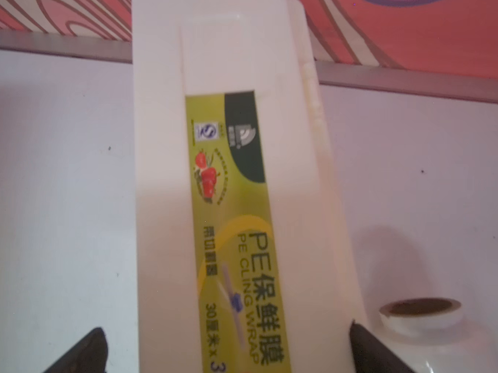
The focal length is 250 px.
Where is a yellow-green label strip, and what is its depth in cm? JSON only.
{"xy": [230, 246], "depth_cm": 9.1}
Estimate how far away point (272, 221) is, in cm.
9.3
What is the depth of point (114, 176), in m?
0.199
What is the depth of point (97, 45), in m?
0.237
